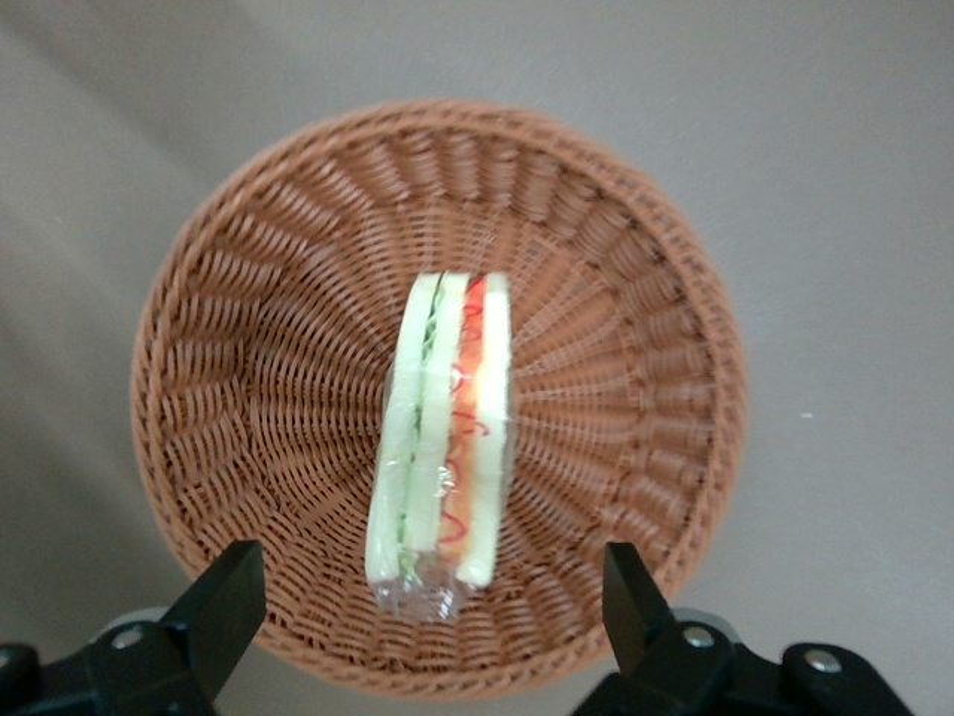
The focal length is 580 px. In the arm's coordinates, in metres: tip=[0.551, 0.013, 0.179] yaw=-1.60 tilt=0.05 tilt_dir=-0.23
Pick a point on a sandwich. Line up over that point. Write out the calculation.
Sandwich: at (447, 433)
Where the gripper would land: (447, 481)
Gap right in the picture ≈ 0.000 m
Gap up in the picture ≈ 0.017 m
Picture right, in the arm's axes = (cos(yaw), sin(yaw)) = (cos(-1.60), sin(-1.60)) = (-0.029, -1.000)
Picture up, in the arm's axes = (-sin(yaw), cos(yaw)) = (1.000, -0.029)
Move = gap right · picture right + gap up · picture up = 0.000 · (-0.029, -1.000) + 0.017 · (1.000, -0.029) = (0.017, 0.000) m
Target = tip + move = (0.551, 0.013) + (0.017, 0.000) = (0.568, 0.013) m
Length of the move = √(0.017² + 0.000²) = 0.017 m
Lined up to begin with (within 0.02 m)? 0.017 < 0.02, so yes
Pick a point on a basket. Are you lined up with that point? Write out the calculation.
Basket: at (267, 343)
Where the gripper would land: (447, 481)
Gap right in the picture ≈ -0.101 m
Gap up in the picture ≈ 0.047 m
Picture right, in the arm's axes = (cos(yaw), sin(yaw)) = (cos(-1.60), sin(-1.60)) = (-0.029, -1.000)
Picture up, in the arm's axes = (-sin(yaw), cos(yaw)) = (1.000, -0.029)
Move = gap right · picture right + gap up · picture up = -0.101 · (-0.029, -1.000) + 0.047 · (1.000, -0.029) = (0.050, 0.100) m
Target = tip + move = (0.551, 0.013) + (0.050, 0.100) = (0.601, 0.113) m
Length of the move = √(0.050² + 0.100²) = 0.112 m
Lined up (within 0.02 m)? 0.112 ≥ 0.02, so no
